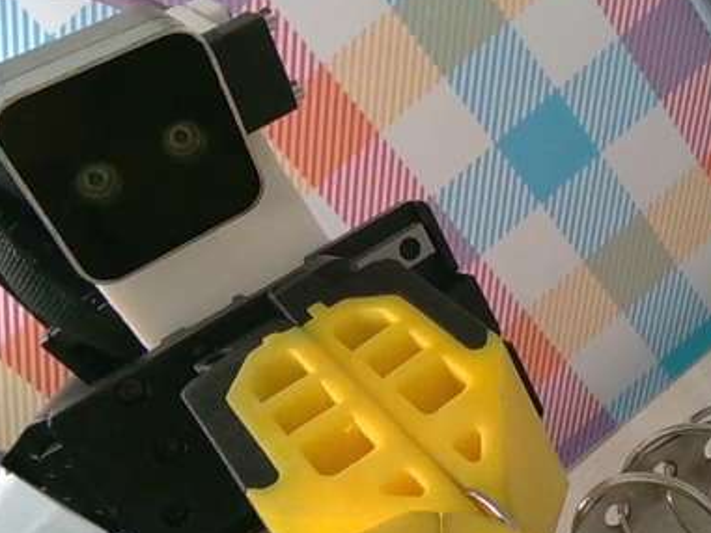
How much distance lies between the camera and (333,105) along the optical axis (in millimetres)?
739

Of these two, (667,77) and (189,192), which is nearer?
(189,192)

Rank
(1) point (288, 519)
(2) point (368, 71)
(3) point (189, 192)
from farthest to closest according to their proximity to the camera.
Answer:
(2) point (368, 71), (3) point (189, 192), (1) point (288, 519)

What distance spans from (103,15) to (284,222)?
1.987ft

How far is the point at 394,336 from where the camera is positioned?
0.136m

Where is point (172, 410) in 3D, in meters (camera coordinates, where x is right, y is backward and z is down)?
(-0.038, -0.160, 0.031)

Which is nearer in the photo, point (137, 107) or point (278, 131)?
point (137, 107)

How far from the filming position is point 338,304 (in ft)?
0.490

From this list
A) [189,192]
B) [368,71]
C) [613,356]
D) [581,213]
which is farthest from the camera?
[613,356]

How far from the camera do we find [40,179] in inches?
5.43

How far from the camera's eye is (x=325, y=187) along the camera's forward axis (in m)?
0.760

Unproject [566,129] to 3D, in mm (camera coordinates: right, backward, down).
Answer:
(228, -775, -148)

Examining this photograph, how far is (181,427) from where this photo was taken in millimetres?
161

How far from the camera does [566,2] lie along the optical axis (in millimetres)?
740

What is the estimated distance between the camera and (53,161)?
137mm

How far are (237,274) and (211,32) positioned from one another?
0.052 meters

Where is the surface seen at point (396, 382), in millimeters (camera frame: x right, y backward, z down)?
(7, -126, 20)

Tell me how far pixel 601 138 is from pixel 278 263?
27.09 inches

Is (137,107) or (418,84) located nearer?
(137,107)

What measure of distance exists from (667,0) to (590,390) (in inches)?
17.79

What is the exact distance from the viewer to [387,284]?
150 mm

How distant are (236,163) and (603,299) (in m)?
0.752

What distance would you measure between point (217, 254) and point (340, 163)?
1.972ft
